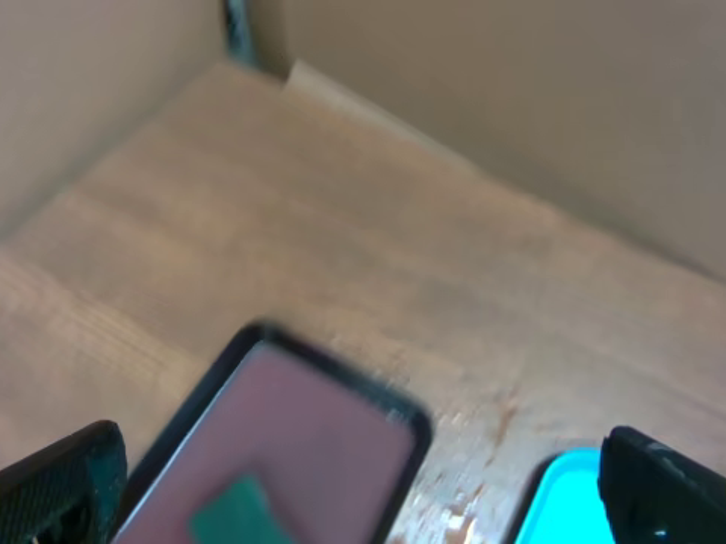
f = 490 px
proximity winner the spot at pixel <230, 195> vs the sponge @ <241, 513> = the sponge @ <241, 513>
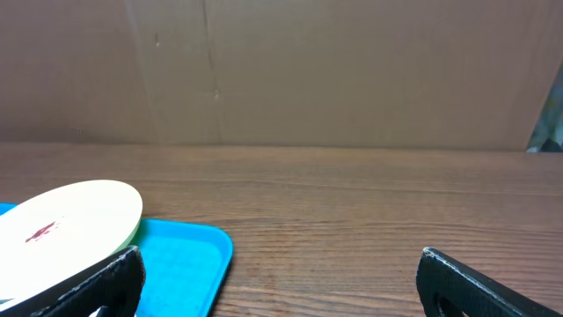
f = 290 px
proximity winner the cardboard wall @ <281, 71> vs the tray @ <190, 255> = the tray
